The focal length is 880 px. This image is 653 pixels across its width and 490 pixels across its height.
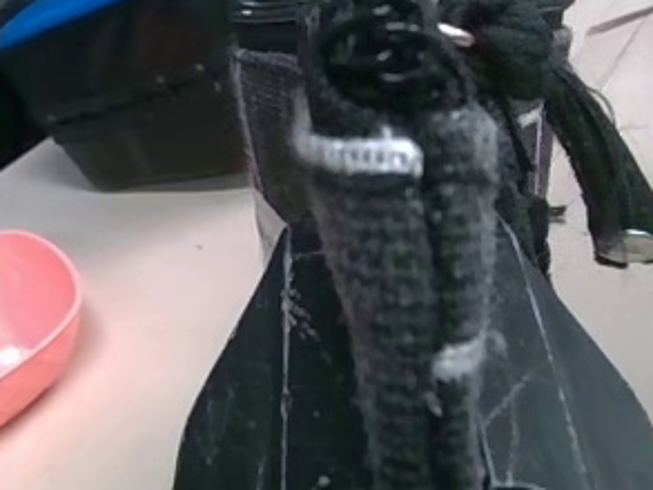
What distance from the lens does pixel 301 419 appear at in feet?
0.213

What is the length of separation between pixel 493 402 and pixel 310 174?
0.070ft

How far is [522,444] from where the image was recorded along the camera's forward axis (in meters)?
0.063

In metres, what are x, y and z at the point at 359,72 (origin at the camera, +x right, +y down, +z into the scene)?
(0.002, -0.012, 0.063)

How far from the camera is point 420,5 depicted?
6.6cm

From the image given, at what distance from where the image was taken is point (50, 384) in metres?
0.329

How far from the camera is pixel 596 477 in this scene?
6.3 cm

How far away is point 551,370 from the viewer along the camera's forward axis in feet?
0.226

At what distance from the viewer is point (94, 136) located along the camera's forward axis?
1.525 ft

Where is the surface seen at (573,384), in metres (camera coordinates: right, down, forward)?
(0.019, 0.011, 0.069)

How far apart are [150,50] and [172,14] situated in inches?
1.01

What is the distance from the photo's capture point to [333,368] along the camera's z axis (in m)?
0.068

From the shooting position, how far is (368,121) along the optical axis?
2.43 inches

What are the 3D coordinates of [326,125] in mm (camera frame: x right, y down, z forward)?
(0, -8, 63)

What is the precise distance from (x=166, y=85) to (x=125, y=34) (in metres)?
0.031
